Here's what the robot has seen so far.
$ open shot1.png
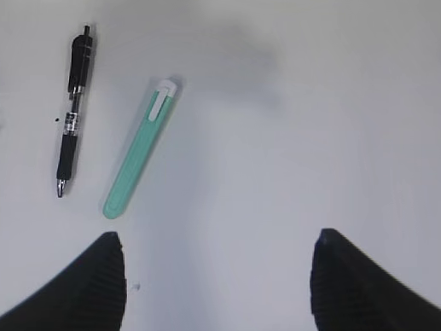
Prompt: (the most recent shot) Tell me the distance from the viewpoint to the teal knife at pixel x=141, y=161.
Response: 35.2 cm

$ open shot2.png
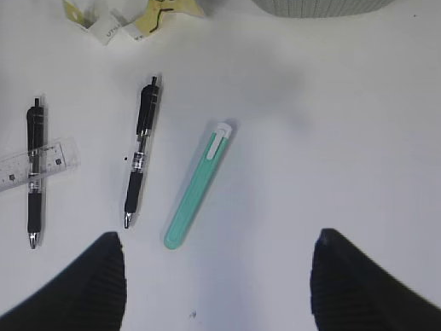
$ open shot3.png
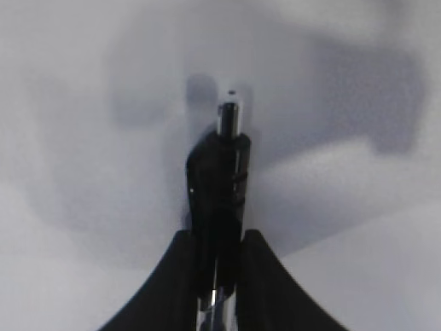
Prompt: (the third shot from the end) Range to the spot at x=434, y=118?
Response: 34.6 cm

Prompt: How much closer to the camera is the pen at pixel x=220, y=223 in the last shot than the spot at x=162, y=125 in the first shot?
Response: 25.0 cm

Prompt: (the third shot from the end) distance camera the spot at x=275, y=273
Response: 35.8 cm

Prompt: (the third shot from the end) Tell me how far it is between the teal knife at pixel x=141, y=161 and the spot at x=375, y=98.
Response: 20.2 cm

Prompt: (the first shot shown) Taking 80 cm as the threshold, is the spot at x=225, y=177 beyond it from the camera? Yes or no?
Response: no

